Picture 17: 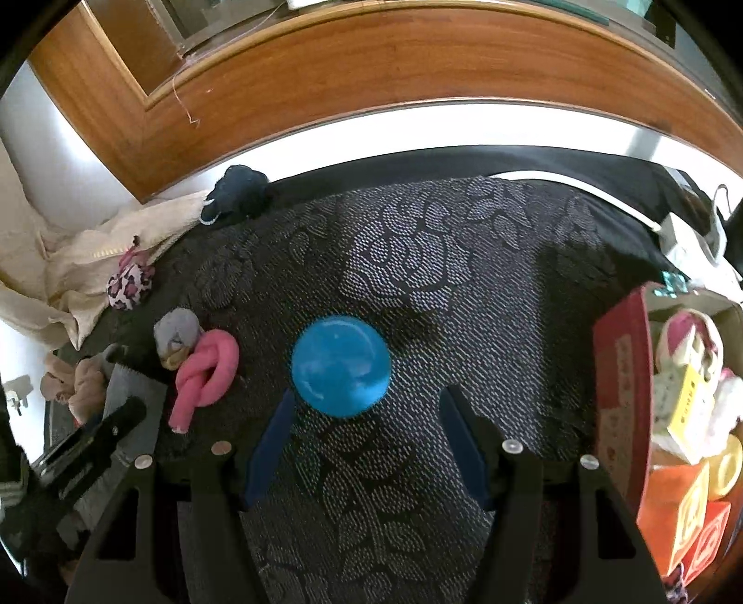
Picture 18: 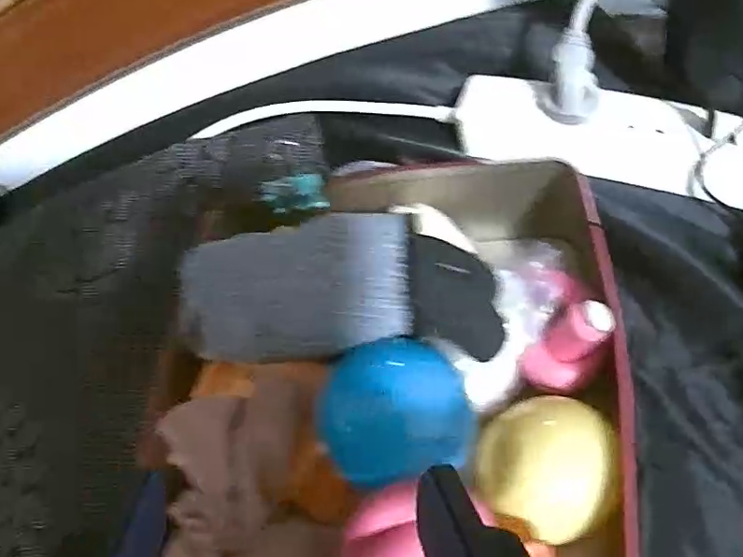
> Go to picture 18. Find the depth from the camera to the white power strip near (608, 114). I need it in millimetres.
252
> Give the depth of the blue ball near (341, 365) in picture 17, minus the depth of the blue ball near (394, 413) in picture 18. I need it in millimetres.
-40
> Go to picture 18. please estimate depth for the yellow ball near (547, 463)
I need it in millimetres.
166
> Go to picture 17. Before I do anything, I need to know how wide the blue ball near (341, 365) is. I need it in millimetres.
51
